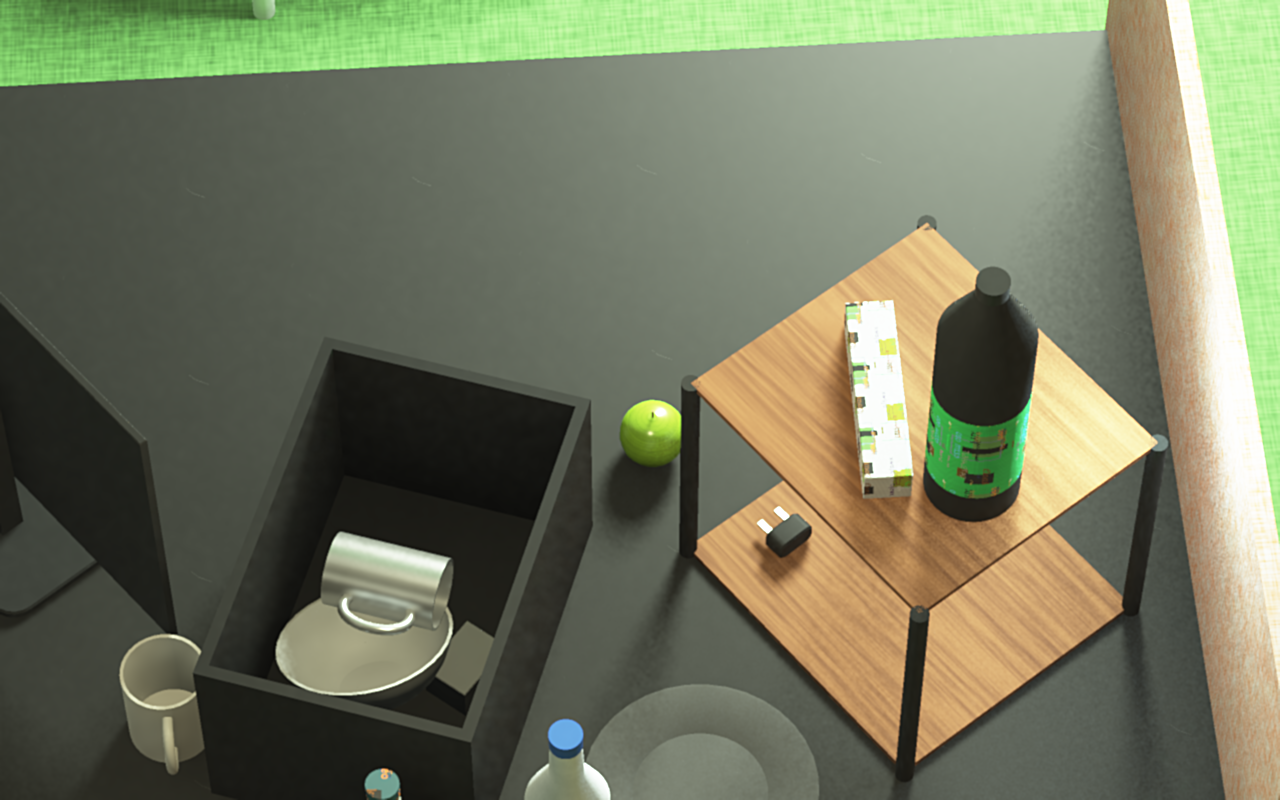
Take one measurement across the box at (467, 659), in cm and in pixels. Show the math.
True size ~ 7.6 cm
Edge pixels: (445, 702), (483, 631)
Size in pixels = sqrt((483 - 445)**2 + (702 - 631)**2) = 81 px
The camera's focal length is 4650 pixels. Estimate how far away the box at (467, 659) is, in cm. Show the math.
Distance from the camera = focal length * true size / size in pixels = 4650 * 7.6 / 81 = 436.3 cm
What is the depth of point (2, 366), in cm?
424.6
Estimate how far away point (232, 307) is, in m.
4.640
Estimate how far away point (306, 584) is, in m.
4.456
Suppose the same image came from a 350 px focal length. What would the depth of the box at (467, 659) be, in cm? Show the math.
Distance from the camera = focal length * true size / size in pixels = 350 * 7.6 / 81 = 32.8 cm
